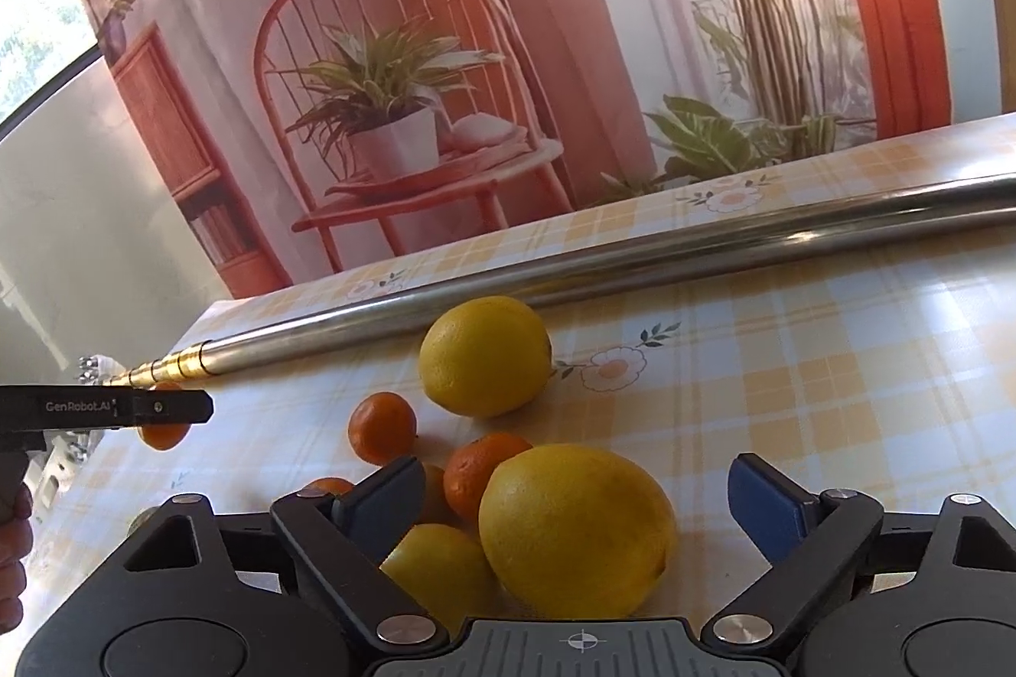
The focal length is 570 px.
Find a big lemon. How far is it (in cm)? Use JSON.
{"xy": [578, 530], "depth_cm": 14.3}
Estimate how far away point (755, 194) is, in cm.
35.5
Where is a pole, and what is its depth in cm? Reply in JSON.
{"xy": [679, 253], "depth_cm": 28.5}
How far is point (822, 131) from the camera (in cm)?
59.7
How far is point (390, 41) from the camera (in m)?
0.63
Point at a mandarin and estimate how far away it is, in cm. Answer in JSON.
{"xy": [163, 437], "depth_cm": 24.6}
